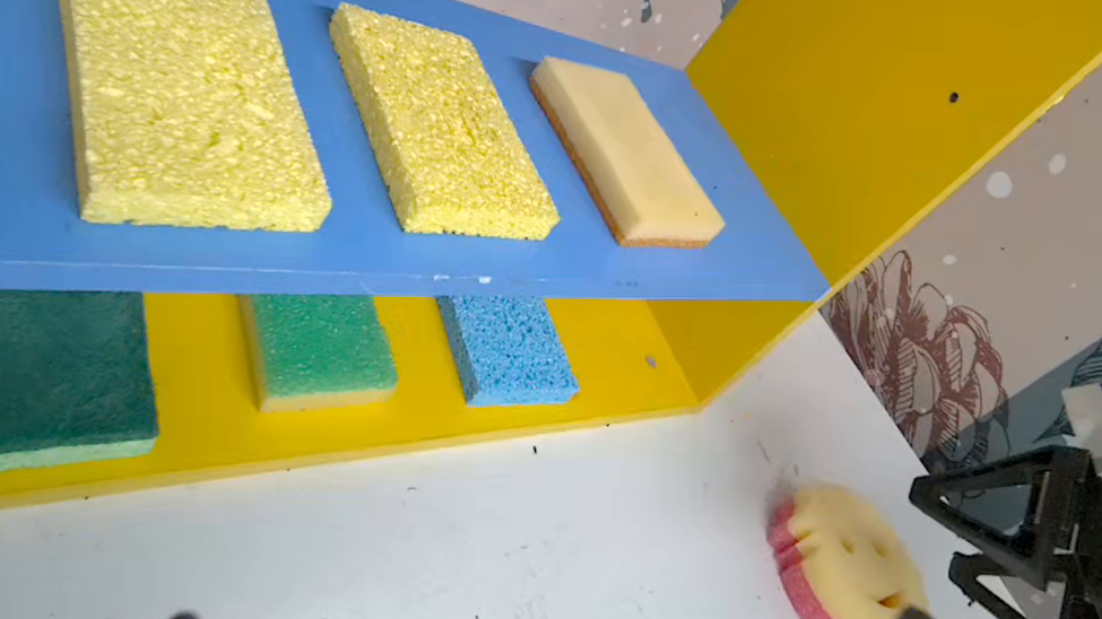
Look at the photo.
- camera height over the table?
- Approx. 34.4 cm
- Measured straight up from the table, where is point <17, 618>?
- Approx. 0.0 cm
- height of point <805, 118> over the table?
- Approx. 19.7 cm
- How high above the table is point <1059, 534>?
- Approx. 18.1 cm
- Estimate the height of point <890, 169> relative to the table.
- Approx. 21.9 cm
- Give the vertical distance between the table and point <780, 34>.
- Approx. 21.9 cm
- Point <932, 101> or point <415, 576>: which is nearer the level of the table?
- Point <415, 576>
